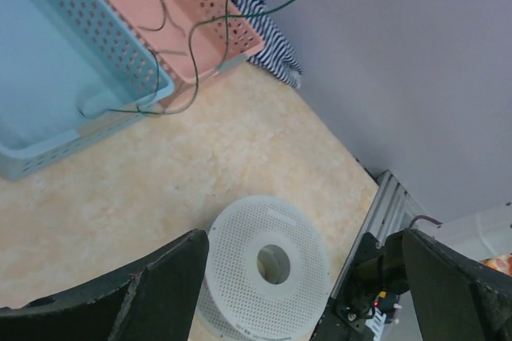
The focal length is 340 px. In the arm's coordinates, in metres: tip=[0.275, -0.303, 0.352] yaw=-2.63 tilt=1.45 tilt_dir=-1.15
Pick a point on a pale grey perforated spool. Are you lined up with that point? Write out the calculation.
Pale grey perforated spool: pixel (267, 286)
Where the gripper would land if lowered vertically: (126, 334)
Error right in the image ≈ 0.141 m
Error up in the image ≈ 0.064 m
Image right, in the arm's axes = (cos(yaw), sin(yaw)) = (cos(-2.63), sin(-2.63)) = (-0.872, -0.490)
Image up, in the arm's axes = (-sin(yaw), cos(yaw)) = (0.490, -0.872)
Move = error right · image right + error up · image up = 0.141 · (-0.872, -0.490) + 0.064 · (0.490, -0.872) = (-0.092, -0.125) m
Goal = tip + move = (0.275, -0.303) + (-0.092, -0.125) = (0.183, -0.428) m
Length of the move = √((-0.092)² + (-0.125)²) = 0.155 m
Lined up (within 0.02 m)? 0.155 ≥ 0.02, so no
